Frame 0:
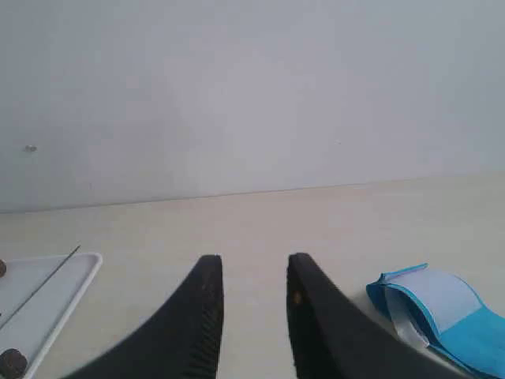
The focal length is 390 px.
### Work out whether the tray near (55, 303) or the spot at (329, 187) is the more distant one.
the spot at (329, 187)

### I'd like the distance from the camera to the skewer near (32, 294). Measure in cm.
49.2 cm

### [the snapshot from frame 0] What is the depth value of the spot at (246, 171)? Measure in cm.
69.3 cm

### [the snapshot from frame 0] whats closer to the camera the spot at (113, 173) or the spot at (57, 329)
the spot at (57, 329)

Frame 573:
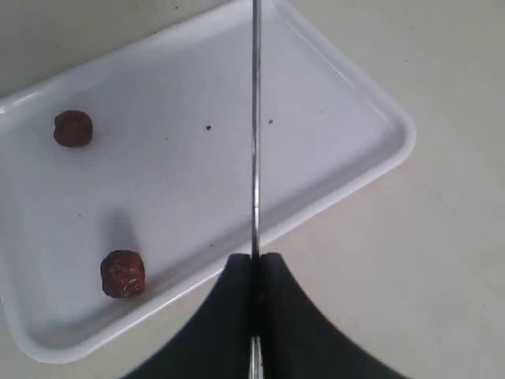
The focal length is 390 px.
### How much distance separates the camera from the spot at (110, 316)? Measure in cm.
20.6 cm

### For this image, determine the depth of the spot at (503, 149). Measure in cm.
25.1 cm

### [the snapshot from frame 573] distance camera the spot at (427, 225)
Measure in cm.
22.8 cm

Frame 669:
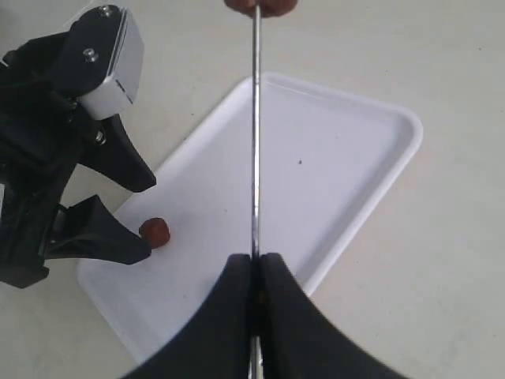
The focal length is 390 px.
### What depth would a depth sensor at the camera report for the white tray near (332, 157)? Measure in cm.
30.9 cm

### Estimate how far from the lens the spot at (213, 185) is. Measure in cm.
33.9 cm

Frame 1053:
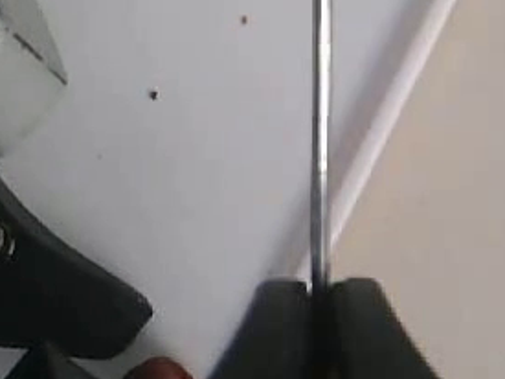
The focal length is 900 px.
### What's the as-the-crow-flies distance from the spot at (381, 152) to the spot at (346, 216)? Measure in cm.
2.5 cm

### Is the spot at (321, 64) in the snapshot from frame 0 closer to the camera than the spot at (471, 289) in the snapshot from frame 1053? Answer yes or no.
no

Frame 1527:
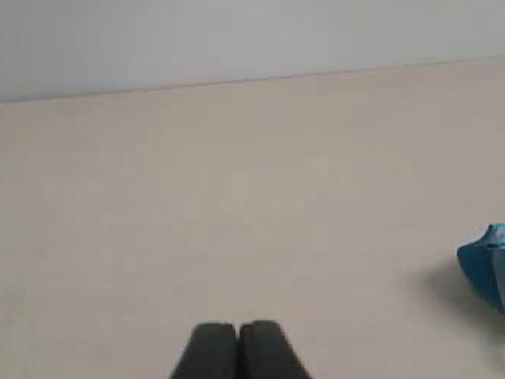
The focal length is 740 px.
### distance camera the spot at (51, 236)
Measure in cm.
50.1 cm

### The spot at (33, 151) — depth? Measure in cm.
60.7 cm

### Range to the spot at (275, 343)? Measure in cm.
10.7 cm

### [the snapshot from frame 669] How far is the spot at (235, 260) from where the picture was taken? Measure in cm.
11.1 cm

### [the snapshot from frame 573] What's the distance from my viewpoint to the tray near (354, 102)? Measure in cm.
27.5 cm

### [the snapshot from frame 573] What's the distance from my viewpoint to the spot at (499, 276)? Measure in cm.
21.1 cm

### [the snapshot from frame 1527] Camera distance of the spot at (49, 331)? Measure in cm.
42.1 cm

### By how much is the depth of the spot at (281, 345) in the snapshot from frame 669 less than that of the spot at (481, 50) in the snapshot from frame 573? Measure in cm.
22.6 cm

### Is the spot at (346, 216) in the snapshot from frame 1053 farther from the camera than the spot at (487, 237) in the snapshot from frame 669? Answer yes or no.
yes

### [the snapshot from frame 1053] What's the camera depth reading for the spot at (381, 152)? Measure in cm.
28.9 cm

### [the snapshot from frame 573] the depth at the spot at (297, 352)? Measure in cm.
6.8 cm

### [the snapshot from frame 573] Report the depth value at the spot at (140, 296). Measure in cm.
21.0 cm

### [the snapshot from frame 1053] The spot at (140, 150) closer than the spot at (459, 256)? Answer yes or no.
no

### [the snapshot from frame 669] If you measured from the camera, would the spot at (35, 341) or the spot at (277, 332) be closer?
the spot at (277, 332)

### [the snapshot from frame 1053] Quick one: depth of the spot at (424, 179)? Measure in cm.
28.1 cm

